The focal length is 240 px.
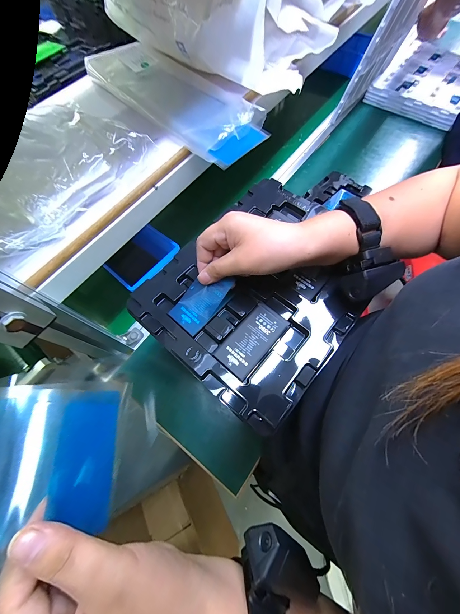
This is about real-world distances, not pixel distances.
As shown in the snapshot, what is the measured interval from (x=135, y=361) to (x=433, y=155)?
0.933 meters

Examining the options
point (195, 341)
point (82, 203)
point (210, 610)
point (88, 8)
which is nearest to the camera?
point (210, 610)

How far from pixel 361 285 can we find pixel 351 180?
0.497 metres

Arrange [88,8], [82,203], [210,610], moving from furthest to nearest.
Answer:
[88,8] > [82,203] > [210,610]

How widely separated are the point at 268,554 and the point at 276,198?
0.378 meters

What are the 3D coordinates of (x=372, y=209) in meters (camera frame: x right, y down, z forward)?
(0.144, -0.099, 0.239)

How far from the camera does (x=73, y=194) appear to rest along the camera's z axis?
0.279 metres

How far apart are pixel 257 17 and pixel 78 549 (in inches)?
21.82

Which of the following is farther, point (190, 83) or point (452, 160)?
point (452, 160)

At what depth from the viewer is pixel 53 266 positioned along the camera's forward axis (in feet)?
0.923

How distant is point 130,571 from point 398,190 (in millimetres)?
378

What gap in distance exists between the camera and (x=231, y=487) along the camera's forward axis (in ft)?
1.218

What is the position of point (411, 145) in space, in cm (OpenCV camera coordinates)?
(51.2, -45.4, 66.4)

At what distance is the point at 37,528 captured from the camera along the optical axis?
0.128 m

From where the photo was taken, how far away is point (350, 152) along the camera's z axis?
66.7 centimetres

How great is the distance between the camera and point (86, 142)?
29.0 cm

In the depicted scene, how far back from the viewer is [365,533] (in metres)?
0.126

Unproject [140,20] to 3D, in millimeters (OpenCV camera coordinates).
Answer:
(-149, -476, 391)

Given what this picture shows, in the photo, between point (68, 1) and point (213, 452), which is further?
point (68, 1)

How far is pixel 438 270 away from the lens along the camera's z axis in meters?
0.186

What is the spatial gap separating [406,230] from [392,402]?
0.617ft

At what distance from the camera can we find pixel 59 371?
427 millimetres

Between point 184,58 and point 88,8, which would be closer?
point 184,58
